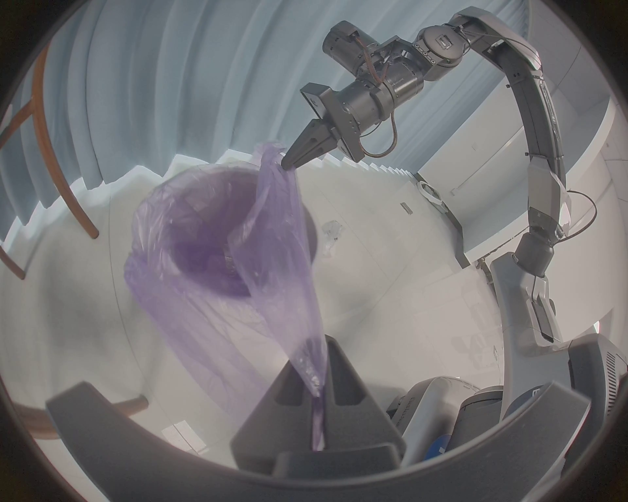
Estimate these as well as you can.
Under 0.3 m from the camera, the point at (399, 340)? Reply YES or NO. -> NO
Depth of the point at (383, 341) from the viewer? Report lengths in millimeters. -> roughly 497 mm
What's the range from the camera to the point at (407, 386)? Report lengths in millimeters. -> roughly 439 mm
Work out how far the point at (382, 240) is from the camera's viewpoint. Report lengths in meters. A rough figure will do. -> roughly 0.80 m
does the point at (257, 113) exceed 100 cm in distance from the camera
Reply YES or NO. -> NO
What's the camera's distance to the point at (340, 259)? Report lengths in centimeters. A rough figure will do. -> roughly 60 cm
